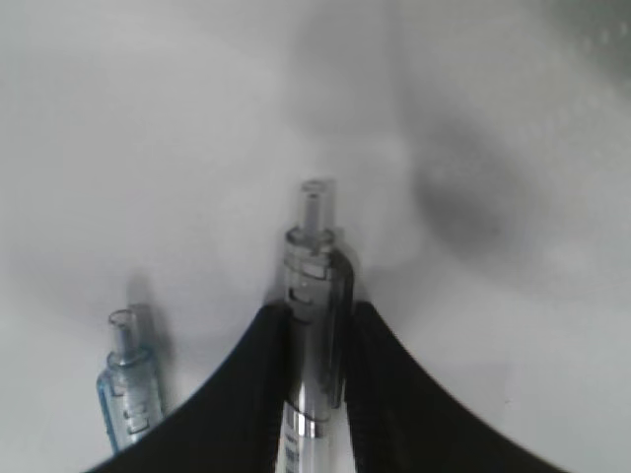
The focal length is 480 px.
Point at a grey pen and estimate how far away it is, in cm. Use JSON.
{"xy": [318, 271], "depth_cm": 10.6}
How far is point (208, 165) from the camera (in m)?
0.10
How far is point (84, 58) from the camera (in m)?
0.10
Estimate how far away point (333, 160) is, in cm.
10.3
